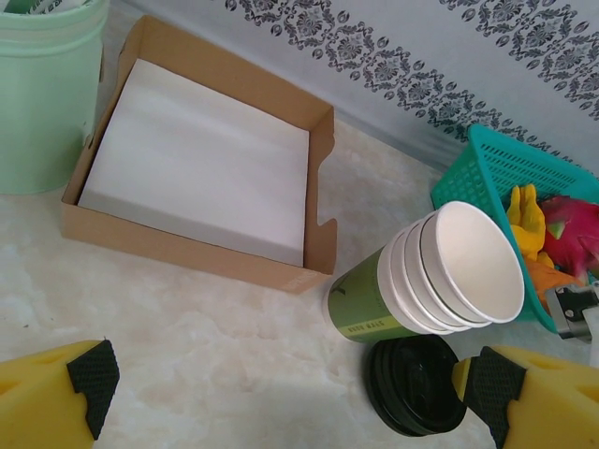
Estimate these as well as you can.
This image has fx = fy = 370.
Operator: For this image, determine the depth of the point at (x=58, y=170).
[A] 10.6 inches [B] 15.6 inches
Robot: A
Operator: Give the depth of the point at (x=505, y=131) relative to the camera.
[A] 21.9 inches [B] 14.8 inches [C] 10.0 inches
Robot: A
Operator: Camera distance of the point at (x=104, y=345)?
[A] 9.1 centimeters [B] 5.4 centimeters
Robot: A
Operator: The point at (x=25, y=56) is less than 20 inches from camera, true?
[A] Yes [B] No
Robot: A
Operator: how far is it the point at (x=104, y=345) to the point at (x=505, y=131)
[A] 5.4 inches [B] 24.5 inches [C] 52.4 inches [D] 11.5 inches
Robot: B
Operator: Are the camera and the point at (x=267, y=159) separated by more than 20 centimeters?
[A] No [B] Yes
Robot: B
